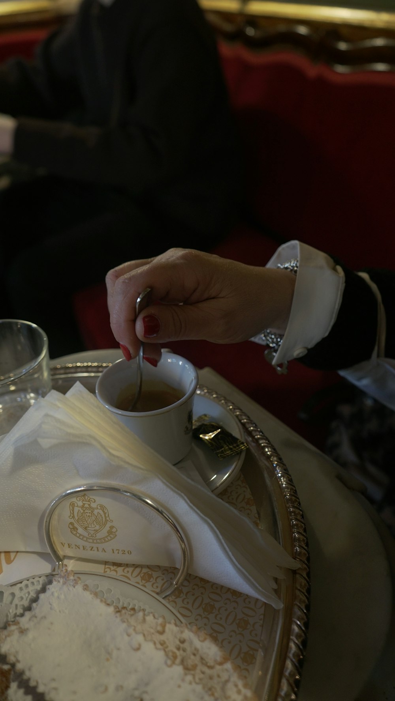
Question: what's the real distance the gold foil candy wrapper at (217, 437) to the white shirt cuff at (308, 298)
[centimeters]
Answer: distance from the gold foil candy wrapper at (217, 437) to the white shirt cuff at (308, 298) is roughly 12.0 centimeters

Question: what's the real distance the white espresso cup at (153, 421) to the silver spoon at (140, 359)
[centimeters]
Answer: distance from the white espresso cup at (153, 421) to the silver spoon at (140, 359) is roughly 5.5 centimeters

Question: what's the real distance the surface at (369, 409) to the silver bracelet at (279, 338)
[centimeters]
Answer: distance from the surface at (369, 409) to the silver bracelet at (279, 338) is roughly 13.4 centimeters

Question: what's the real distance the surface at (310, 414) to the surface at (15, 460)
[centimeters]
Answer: distance from the surface at (310, 414) to the surface at (15, 460) is roughly 33.1 centimeters

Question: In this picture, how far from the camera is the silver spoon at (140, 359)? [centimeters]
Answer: The silver spoon at (140, 359) lies at roughly 43.3 centimeters from the camera.

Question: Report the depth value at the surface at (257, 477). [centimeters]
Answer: The surface at (257, 477) is at a depth of 42.5 centimeters.

